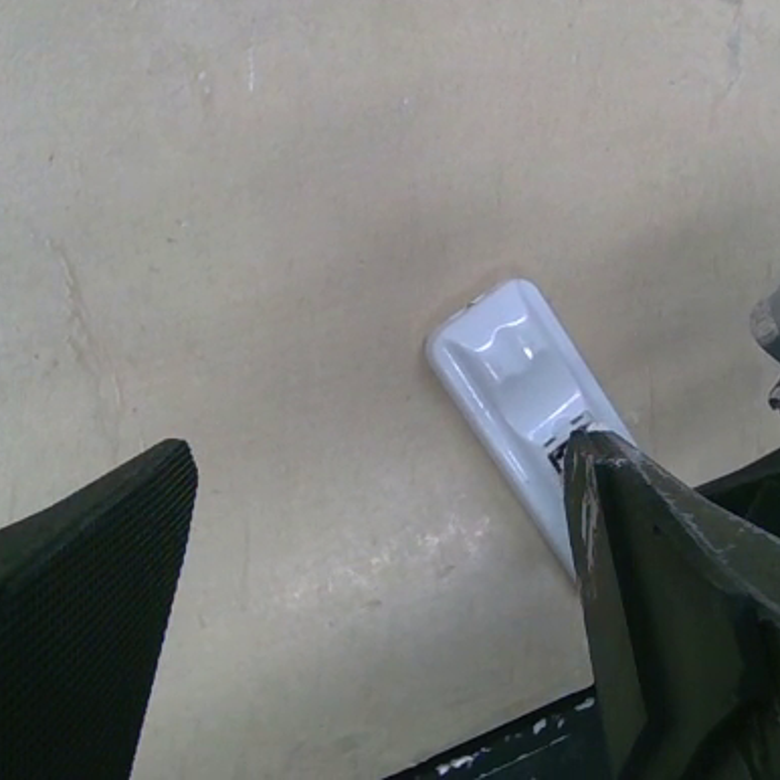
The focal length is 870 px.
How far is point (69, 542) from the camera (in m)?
0.098
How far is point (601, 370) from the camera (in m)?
0.348
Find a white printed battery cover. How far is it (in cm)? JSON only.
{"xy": [510, 366], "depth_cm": 31.3}
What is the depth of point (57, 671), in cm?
9.5
